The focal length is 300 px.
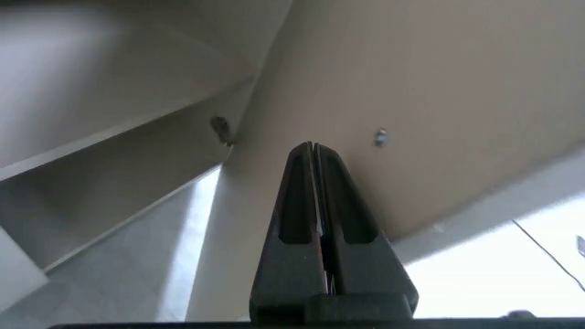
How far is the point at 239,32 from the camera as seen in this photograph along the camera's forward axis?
19.00 inches

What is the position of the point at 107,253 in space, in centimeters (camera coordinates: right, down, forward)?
(-39.8, 18.7, 63.8)

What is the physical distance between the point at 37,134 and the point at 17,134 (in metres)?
0.015

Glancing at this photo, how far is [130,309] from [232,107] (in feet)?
1.522

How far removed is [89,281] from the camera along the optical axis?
597mm

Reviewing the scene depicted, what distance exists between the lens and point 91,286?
1.952 ft

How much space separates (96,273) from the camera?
2.000 ft

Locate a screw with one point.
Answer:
(381, 138)

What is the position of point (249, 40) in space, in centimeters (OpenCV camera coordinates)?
(-6.7, -20.6, 48.1)

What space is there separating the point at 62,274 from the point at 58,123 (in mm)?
407

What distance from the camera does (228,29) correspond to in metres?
0.493

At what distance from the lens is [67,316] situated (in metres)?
0.554

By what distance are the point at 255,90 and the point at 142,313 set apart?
20.09 inches

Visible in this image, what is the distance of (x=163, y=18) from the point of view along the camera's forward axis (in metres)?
0.493

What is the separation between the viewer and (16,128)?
314 mm
